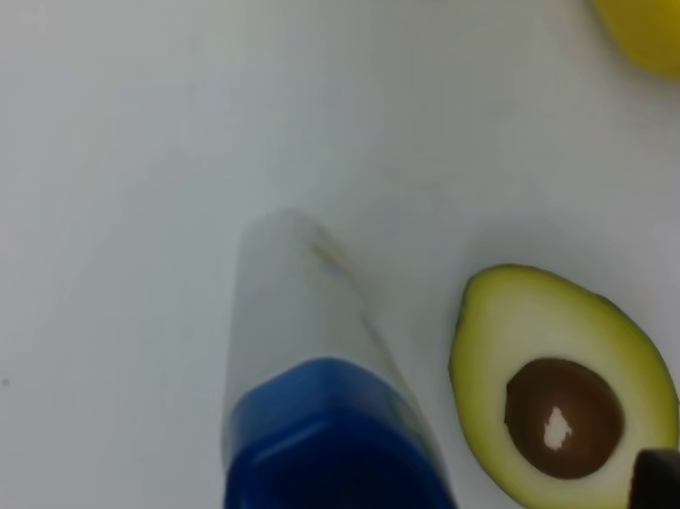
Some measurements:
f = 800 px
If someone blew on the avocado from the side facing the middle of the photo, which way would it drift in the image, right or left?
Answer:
right
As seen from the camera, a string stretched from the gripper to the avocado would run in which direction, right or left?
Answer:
right
